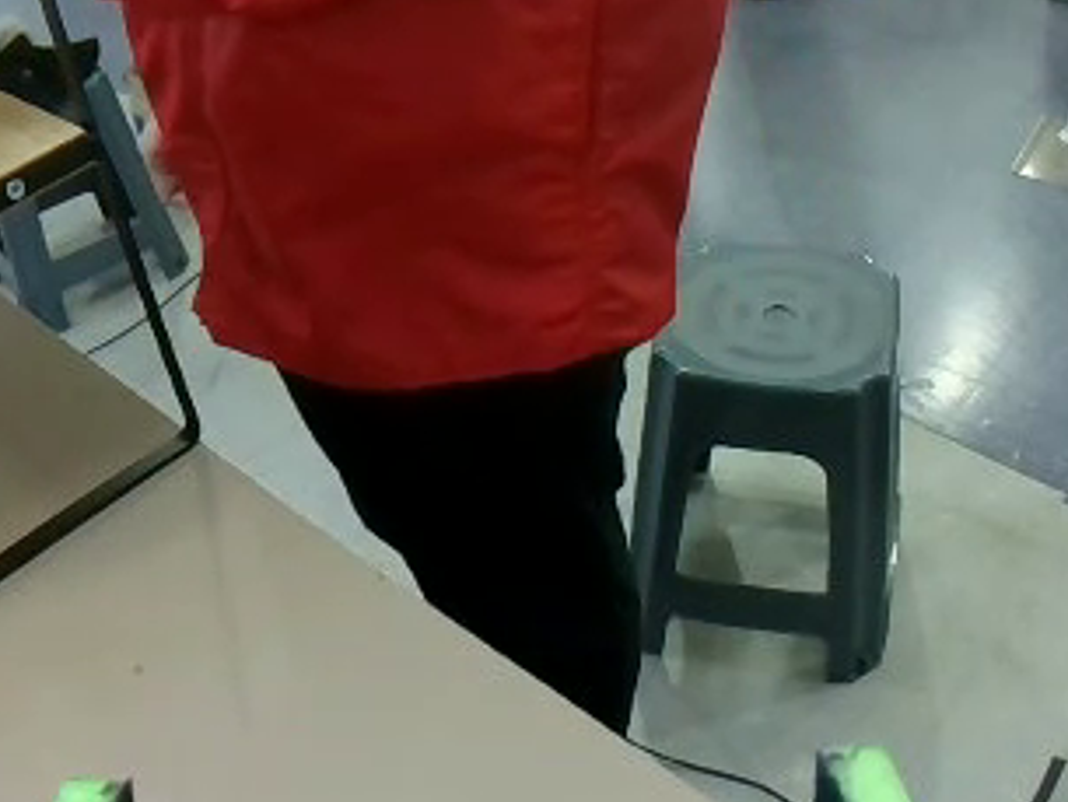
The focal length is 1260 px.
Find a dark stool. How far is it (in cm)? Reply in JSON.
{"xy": [779, 358], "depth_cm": 126.7}
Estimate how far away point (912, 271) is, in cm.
204.1
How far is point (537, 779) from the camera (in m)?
0.415
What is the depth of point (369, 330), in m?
0.680
